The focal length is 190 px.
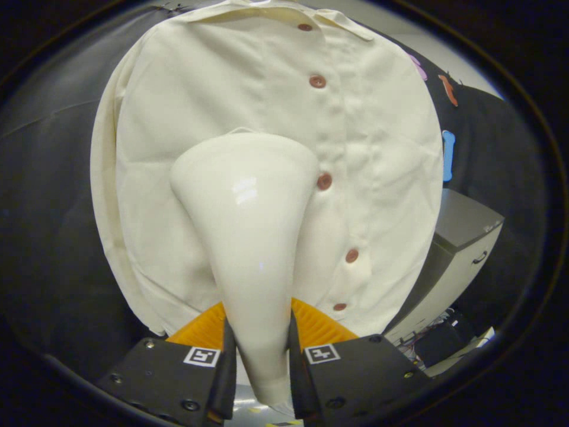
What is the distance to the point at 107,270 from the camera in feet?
0.696

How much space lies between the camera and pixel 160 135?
0.116 meters

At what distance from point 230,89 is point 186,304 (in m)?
0.234

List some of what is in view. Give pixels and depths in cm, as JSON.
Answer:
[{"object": "shirt", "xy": [281, 107], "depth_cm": 12.9}]

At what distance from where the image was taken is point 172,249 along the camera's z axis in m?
0.146

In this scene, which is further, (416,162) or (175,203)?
(416,162)

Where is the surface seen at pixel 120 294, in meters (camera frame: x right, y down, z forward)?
(-0.305, 0.174, 0.234)

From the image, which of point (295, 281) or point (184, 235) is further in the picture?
point (295, 281)

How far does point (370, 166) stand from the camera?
160mm

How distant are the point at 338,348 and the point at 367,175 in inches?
6.03

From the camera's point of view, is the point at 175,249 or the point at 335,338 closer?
the point at 335,338

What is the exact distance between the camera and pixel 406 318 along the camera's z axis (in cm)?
26.7

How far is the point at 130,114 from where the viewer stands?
102mm

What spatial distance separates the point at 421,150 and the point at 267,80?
0.175 meters

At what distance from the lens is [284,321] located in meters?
0.099

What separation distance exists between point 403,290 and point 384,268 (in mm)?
79

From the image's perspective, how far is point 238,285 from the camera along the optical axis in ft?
0.315

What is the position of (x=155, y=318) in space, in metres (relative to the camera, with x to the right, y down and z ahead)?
(-0.174, 0.167, 0.185)
